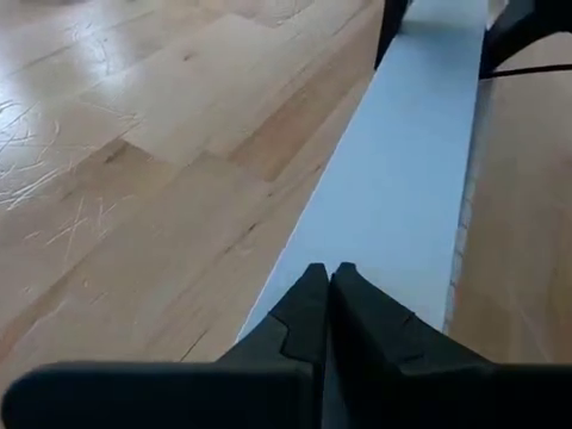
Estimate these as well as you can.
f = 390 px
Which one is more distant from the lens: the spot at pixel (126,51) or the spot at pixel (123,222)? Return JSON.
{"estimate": "spot at pixel (126,51)"}
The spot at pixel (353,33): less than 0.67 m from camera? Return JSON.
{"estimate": true}
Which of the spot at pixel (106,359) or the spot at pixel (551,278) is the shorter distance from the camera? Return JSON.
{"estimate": "spot at pixel (106,359)"}
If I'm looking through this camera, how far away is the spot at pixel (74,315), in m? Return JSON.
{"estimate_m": 0.149}
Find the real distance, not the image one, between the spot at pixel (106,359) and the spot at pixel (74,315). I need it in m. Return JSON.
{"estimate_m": 0.023}
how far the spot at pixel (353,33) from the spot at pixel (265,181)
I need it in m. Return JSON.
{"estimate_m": 0.198}
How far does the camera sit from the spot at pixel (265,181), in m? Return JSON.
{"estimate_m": 0.208}
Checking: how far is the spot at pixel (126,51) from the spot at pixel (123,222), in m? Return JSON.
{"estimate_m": 0.151}
